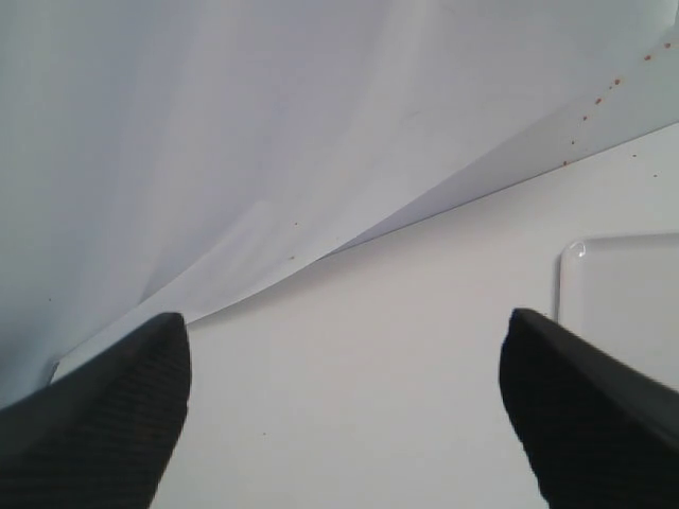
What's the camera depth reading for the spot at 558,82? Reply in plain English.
I'd say 0.550 metres.
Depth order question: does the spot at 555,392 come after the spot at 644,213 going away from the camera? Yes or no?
no
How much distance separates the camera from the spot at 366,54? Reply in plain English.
Its depth is about 0.532 metres.
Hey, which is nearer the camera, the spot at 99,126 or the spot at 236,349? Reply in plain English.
That would be the spot at 99,126.
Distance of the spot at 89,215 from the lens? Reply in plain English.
I'd estimate 0.666 metres.
